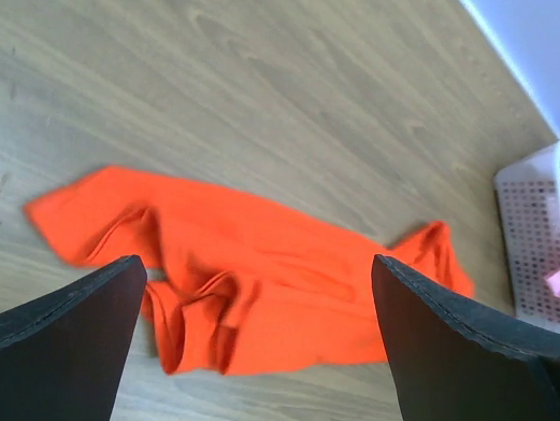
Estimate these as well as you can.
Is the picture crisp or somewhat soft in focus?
The picture is somewhat soft, with fine details looking blurry.
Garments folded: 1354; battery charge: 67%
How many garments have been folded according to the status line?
1354 garments
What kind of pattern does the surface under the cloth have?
It has a brownish-grey wood-grain pattern running diagonally.
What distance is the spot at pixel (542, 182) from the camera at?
The spot at pixel (542, 182) sits about 0.570 m away.
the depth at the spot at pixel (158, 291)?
It's 0.312 m away.
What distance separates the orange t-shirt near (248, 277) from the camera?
It's about 0.333 m away.
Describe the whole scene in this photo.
A crumpled orange-red piece of fabric lies on a brownish-grey wood-look surface. Two black gripper fingers reach in from the lower left and lower right. Part of a white container with small holes shows at the right edge, and something pale fills the top right corner.
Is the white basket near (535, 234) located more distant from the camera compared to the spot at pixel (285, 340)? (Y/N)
Y
